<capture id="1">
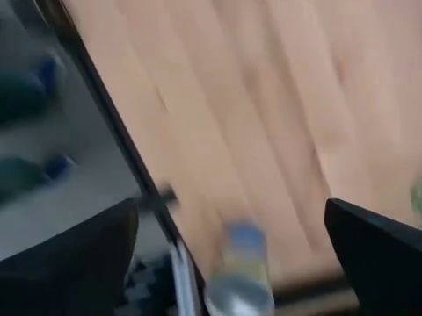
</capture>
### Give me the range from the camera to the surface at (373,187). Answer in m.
0.324

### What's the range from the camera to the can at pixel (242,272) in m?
0.269

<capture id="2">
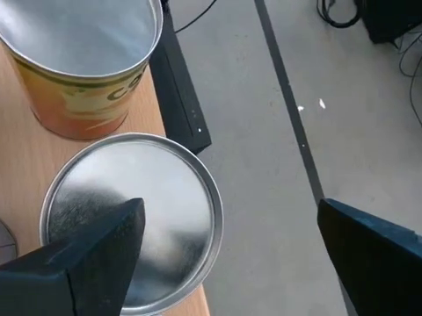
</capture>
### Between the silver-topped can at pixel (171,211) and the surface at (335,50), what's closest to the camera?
silver-topped can at pixel (171,211)

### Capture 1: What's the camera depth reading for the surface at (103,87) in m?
0.324

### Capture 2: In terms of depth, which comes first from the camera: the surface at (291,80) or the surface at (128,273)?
surface at (128,273)

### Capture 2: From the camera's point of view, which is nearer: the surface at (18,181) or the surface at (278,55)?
surface at (18,181)

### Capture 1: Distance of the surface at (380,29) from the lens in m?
0.280

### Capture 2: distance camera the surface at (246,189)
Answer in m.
1.345

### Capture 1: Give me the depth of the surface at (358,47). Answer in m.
0.286

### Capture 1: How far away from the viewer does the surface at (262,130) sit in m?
0.320

